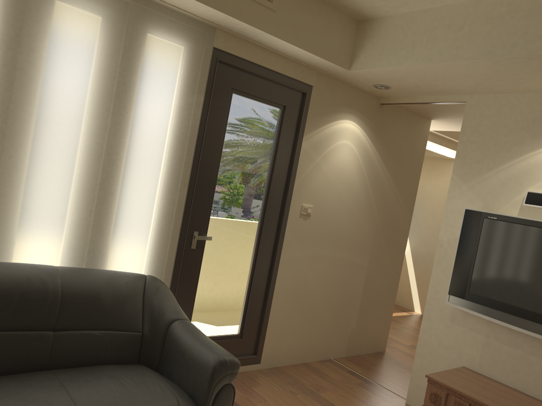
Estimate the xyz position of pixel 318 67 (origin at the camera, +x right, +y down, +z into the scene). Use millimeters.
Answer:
(389, -1110, 3852)

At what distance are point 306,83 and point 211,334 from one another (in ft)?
7.16

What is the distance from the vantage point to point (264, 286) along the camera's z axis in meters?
3.97

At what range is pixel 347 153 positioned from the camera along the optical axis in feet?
14.3

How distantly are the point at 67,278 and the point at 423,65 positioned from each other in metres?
2.67

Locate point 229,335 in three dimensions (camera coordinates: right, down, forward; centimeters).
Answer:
(-34, 109, 383)

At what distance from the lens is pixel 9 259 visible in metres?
2.67

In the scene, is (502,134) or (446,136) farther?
(446,136)

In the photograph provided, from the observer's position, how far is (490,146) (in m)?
3.63

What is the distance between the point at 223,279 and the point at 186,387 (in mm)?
1256

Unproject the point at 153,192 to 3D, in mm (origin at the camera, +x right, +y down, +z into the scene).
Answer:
(-794, -70, 3163)

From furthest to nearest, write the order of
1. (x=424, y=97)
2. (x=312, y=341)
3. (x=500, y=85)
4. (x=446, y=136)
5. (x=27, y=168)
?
(x=446, y=136) > (x=312, y=341) > (x=424, y=97) > (x=500, y=85) > (x=27, y=168)

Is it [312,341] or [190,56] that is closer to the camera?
[190,56]

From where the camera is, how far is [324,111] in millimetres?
4081

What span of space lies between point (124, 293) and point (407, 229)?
3.36 m

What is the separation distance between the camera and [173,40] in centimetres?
309

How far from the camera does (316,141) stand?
13.4 ft

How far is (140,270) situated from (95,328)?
639 millimetres

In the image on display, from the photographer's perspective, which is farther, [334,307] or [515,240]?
[334,307]

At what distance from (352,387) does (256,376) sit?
0.85 metres

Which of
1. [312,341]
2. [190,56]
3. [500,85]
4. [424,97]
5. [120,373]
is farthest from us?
[312,341]

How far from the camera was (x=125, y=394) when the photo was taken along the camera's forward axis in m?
2.26

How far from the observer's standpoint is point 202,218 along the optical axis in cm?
349
